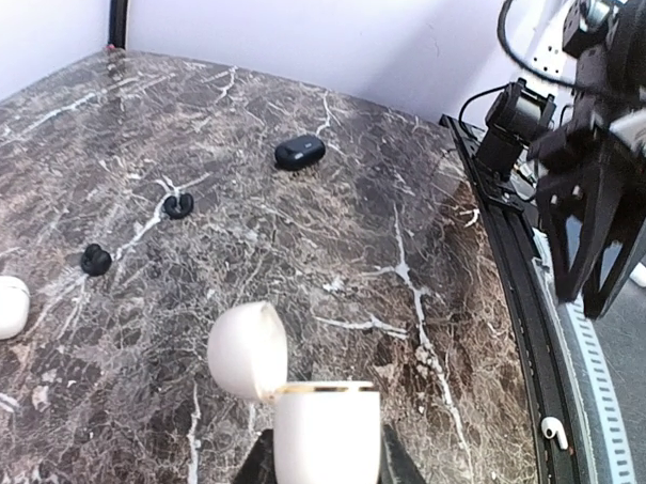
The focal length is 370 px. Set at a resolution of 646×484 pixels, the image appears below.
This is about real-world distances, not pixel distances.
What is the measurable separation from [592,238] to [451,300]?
155mm

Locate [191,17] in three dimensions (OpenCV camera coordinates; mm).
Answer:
(-267, -460, 621)

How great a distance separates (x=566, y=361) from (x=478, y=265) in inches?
5.22

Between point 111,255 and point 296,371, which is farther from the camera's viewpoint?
point 111,255

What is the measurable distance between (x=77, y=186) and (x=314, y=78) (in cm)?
52.4

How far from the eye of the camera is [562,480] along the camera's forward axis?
0.628 ft

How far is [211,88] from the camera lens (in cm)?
51.3

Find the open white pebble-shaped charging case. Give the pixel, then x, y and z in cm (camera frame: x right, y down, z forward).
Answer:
(326,433), at (0.1, 3.4, 5.9)

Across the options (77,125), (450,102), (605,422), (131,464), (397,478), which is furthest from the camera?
(450,102)

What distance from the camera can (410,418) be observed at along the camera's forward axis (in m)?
0.214

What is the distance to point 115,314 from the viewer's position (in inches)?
8.40

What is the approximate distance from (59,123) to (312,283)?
373 mm

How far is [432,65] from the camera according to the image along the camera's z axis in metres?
0.629

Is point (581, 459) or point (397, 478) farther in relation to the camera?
point (581, 459)

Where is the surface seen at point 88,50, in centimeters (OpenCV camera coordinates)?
(-47.9, -39.4, 57.3)

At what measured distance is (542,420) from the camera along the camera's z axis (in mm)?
231

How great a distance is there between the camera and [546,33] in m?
0.368

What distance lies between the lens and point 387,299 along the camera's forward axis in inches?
11.24
